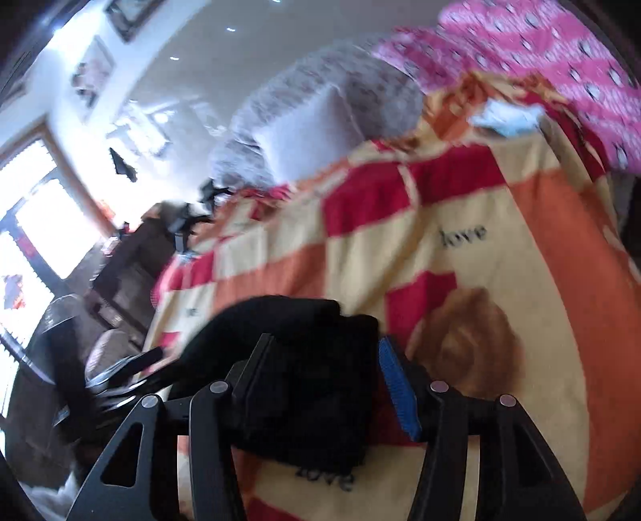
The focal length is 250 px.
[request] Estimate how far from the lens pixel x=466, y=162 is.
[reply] 245mm
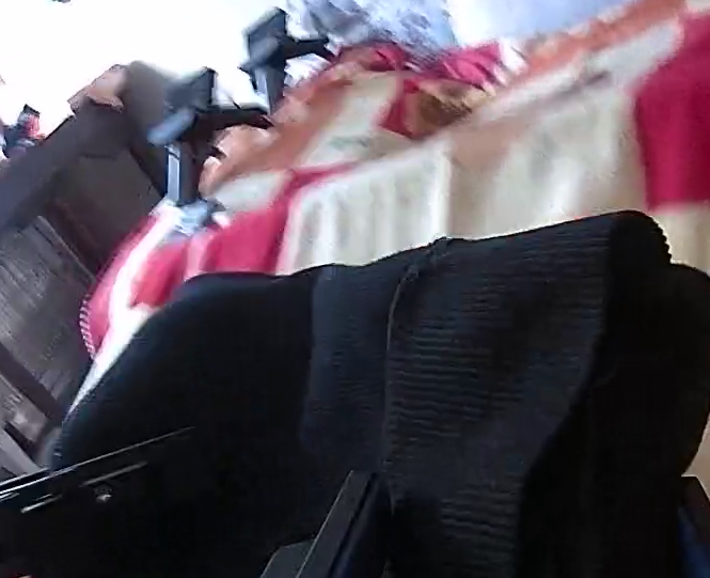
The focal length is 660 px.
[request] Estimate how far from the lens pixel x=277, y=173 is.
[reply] 801mm
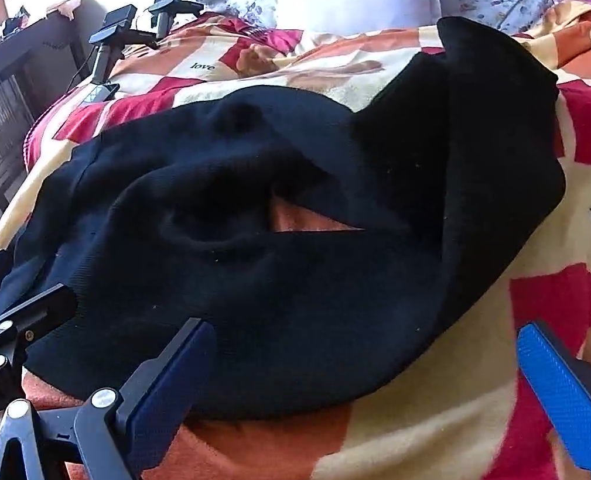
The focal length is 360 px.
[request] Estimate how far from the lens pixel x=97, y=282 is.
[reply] 216mm
